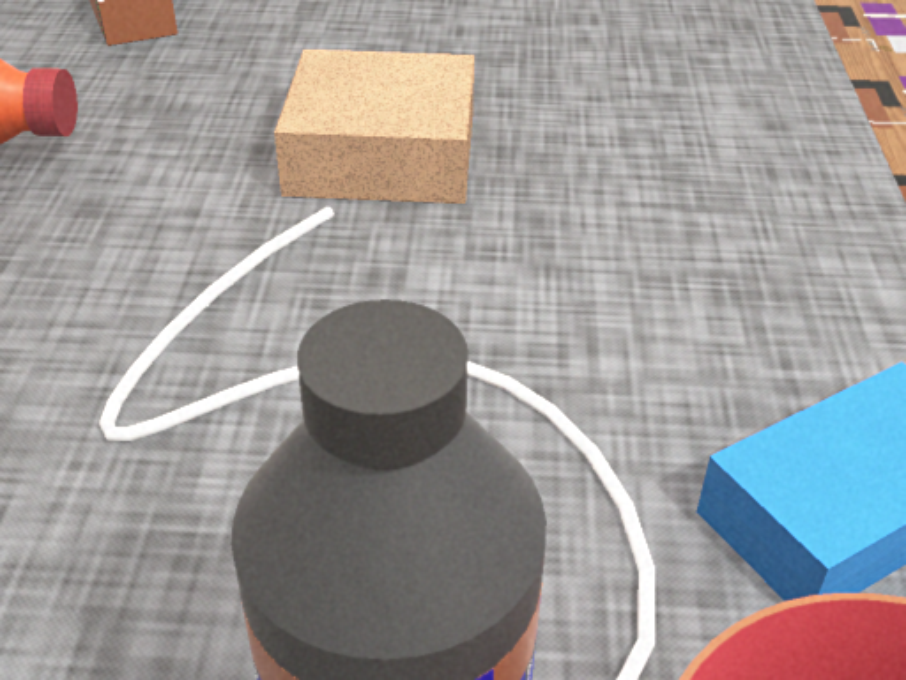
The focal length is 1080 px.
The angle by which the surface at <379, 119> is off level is 0°.
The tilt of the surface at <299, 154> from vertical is 0°.
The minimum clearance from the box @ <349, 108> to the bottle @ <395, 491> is 238 millimetres.
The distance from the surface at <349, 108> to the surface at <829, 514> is 276 millimetres.
